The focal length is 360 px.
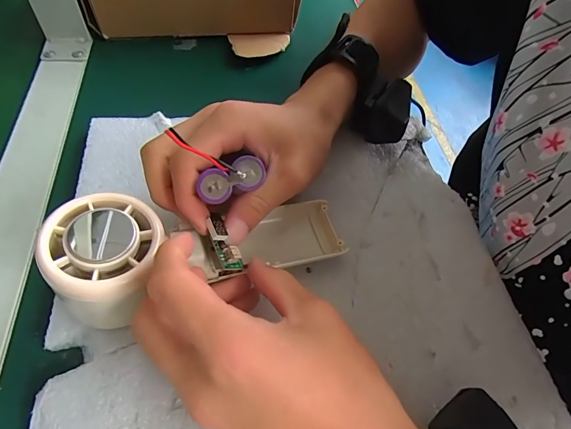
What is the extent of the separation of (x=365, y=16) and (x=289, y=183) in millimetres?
222

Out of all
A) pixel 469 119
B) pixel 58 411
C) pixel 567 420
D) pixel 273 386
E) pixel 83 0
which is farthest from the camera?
pixel 469 119

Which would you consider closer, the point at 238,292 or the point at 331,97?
the point at 238,292

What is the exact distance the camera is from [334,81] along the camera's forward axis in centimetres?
26.7

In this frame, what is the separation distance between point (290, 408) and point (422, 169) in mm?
223

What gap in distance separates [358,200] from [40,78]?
30.3cm

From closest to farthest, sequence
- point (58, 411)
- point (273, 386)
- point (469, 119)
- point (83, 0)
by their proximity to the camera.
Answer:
point (273, 386)
point (58, 411)
point (83, 0)
point (469, 119)

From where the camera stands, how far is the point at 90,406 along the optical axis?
0.591ft

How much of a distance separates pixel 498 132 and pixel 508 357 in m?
0.14

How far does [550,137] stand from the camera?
22.6 cm

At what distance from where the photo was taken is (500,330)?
225mm

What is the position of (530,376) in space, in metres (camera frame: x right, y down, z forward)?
(0.143, 0.094, 0.211)

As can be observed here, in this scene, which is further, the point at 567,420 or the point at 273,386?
the point at 567,420

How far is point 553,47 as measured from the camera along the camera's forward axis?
213 millimetres

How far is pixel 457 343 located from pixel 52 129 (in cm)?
33.5

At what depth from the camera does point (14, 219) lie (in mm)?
243

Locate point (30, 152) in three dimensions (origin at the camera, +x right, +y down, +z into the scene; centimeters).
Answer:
(-19.3, -4.7, 27.4)

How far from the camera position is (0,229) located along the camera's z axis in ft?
0.78

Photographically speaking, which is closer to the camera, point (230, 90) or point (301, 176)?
point (301, 176)

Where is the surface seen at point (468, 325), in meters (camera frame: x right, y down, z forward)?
(0.112, 0.068, 0.223)

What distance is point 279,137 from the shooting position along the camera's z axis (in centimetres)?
20.8

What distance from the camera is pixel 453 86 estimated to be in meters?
1.49
